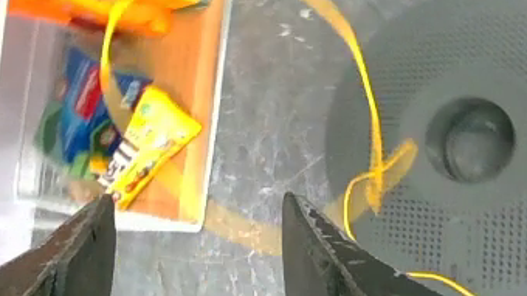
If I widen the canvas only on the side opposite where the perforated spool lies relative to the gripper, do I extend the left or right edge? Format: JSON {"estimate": "left"}
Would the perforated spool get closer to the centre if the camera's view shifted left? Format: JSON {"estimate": "no"}
